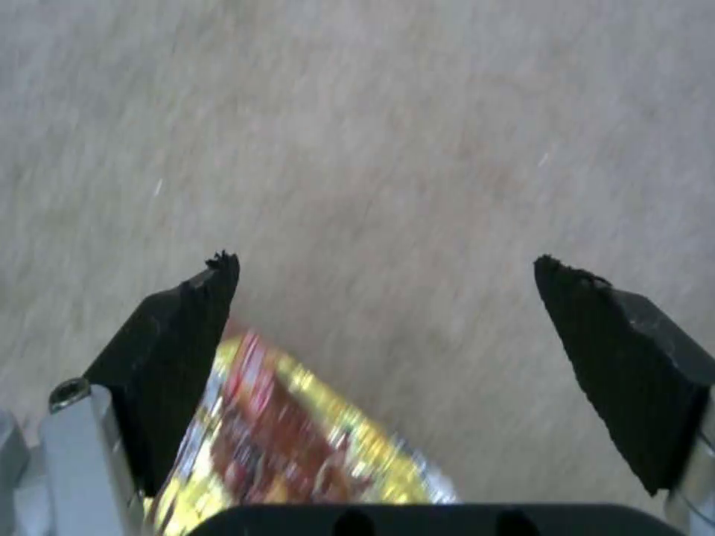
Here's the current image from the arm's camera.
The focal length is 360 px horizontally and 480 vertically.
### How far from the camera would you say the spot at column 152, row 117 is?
218 mm.

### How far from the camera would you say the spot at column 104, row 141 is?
209 mm.

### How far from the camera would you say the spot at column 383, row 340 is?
187 mm.

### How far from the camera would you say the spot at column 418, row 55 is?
261 mm.

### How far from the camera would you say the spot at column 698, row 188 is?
247 mm.

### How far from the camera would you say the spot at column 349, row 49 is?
255 mm.

